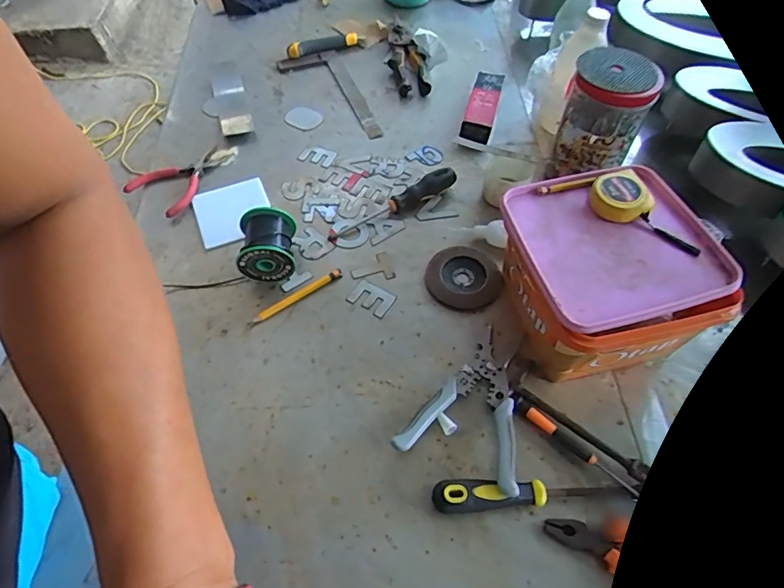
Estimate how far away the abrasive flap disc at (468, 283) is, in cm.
64.2
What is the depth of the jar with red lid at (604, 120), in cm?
66.8
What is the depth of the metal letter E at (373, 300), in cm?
62.7
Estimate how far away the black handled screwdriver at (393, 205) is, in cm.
69.6
